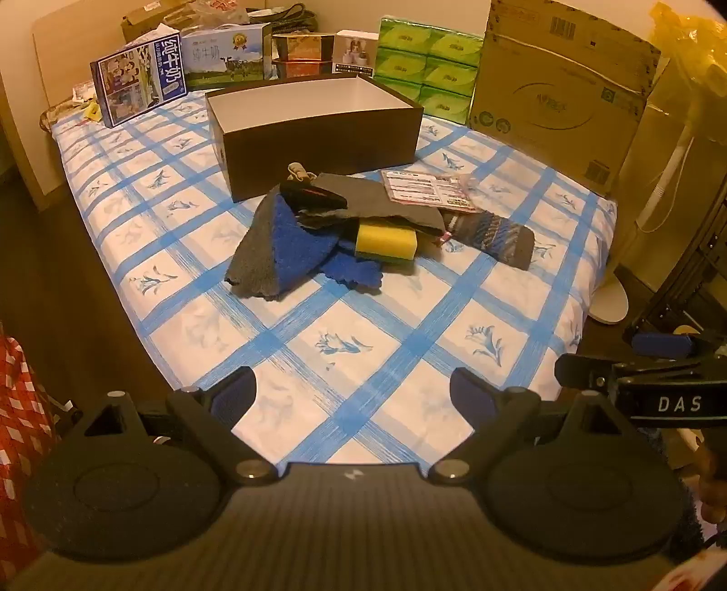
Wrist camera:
How far back from the lens is the yellow sponge? Use a full sentence.
From where the picture was taken, the yellow sponge is about 39.1 centimeters away.

Hey, how wide's the yellow sponge? Tell me briefly.
Edge to edge, the yellow sponge spans 5.0 centimeters.

Which one is more distant from the lens: the printed plastic packet or the box stand milk cartons? Use a full sentence.
Seen from the camera, of the printed plastic packet and the box stand milk cartons the further one is the box stand milk cartons.

Of the large cardboard carton and the grey felt cloth seen at (x=381, y=200), which lies nearer to the camera? Use a full sentence.
In this photo, of the large cardboard carton and the grey felt cloth seen at (x=381, y=200), the one closer to the camera is the grey felt cloth.

Out of the blue-and-white checked cloth seen at (x=363, y=345) and the open dark box, which one is the farther away? Use a full sentence.
Of the blue-and-white checked cloth seen at (x=363, y=345) and the open dark box, the camera is farther from the open dark box.

